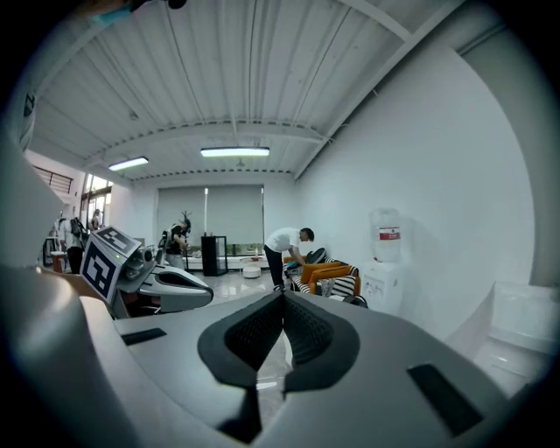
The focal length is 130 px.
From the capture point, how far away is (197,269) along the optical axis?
306.4 centimetres

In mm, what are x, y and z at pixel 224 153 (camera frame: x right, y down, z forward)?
(-1016, -1217, 1976)

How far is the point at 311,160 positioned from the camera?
2872 mm

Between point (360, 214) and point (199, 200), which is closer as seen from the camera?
point (360, 214)

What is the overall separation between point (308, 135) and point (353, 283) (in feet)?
7.615

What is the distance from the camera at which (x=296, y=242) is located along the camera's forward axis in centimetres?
200.2

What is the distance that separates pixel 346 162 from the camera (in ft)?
5.612

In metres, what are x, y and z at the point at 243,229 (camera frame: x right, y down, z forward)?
(-1.138, 0.136, 3.622)

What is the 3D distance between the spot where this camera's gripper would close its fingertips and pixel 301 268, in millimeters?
2217

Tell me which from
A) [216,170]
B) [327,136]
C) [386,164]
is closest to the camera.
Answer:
[386,164]

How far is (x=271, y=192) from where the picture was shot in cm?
371.2

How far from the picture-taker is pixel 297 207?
3.771 meters

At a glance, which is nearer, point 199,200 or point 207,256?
point 207,256

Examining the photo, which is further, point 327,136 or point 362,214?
point 327,136

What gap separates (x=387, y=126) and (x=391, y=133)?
107 millimetres

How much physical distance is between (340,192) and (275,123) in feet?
5.001

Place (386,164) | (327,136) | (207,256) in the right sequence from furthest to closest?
1. (207,256)
2. (327,136)
3. (386,164)

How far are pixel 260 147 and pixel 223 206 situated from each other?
2.178 m

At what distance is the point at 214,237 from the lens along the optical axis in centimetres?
297.1

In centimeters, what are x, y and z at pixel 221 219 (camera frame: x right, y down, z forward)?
(-175.8, -16.1, 351.7)

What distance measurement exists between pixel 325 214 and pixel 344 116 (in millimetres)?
1618

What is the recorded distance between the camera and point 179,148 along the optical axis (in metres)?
2.083

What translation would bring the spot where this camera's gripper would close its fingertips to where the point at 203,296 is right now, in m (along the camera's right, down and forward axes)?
(-0.105, 0.046, 0.047)

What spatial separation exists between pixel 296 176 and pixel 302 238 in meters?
2.241

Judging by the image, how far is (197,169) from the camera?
3.096 m

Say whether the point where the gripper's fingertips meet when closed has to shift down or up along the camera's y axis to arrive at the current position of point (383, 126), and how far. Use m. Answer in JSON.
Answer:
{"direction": "up", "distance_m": 1.090}

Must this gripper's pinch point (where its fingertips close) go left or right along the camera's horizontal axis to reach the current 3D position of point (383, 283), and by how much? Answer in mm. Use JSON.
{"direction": "right", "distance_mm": 777}
